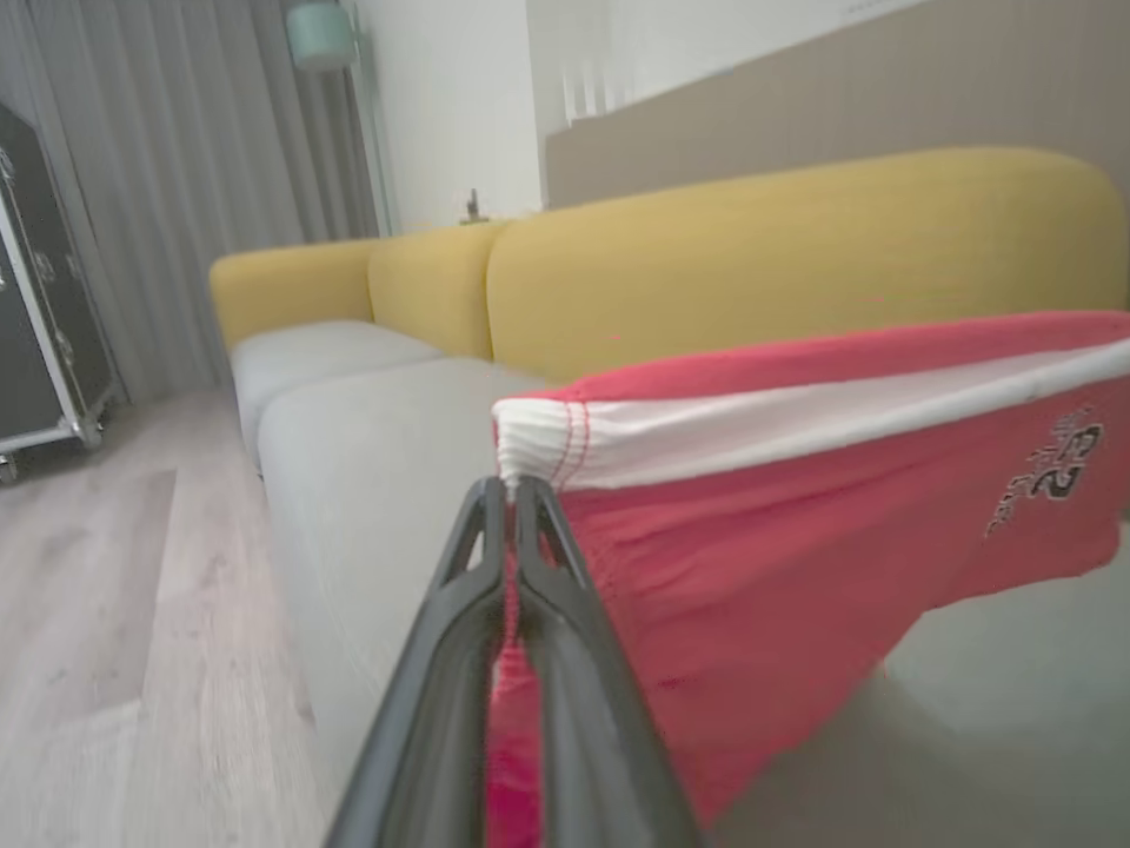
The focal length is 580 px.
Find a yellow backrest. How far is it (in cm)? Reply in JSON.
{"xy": [928, 237], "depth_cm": 55.0}
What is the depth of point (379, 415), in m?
0.963
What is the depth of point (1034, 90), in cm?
66.6
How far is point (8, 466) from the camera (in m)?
1.893
